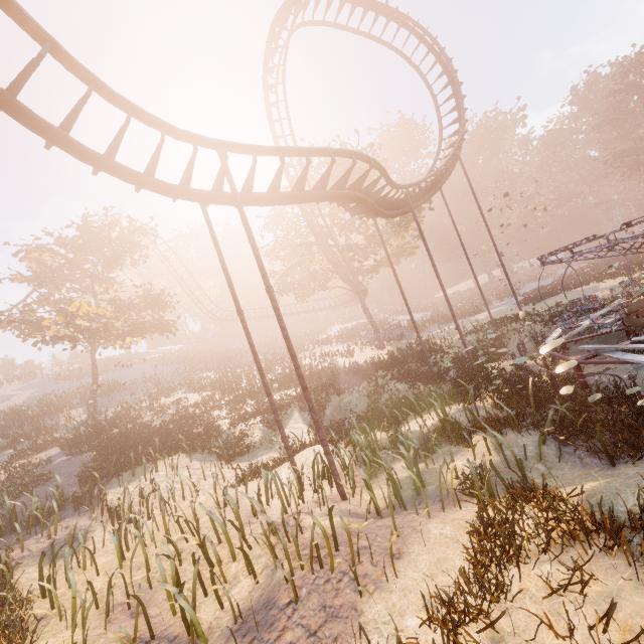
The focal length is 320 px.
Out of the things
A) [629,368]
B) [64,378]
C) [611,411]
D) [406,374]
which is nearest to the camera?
[611,411]

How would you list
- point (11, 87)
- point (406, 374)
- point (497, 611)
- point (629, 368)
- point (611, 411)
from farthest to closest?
point (406, 374) > point (629, 368) > point (611, 411) > point (11, 87) > point (497, 611)

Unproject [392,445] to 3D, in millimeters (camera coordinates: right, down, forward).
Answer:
(2368, 4115, 10750)

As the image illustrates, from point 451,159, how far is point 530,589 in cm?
2154

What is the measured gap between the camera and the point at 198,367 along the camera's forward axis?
39.0 meters

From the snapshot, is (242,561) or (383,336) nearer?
(242,561)

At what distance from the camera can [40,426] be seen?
25328mm

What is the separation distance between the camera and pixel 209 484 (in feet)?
43.1

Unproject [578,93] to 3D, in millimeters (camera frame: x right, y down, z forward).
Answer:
(52441, -46877, 65938)

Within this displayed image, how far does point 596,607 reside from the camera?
149 inches

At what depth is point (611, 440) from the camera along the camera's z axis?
279 inches

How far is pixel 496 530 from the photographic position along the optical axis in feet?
17.1

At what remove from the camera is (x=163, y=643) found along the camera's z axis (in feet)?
17.1

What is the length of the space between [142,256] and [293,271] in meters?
12.6

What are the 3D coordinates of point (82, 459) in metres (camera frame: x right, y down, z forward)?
(-13.12, 7.51, 17.61)

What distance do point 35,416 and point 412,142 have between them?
74.1m

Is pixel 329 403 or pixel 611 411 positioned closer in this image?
pixel 611 411

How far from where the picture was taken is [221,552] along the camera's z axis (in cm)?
708

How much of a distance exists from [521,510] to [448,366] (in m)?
12.6

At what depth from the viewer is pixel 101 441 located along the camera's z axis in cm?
2011

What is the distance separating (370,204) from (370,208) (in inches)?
14.7

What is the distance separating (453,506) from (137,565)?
735cm
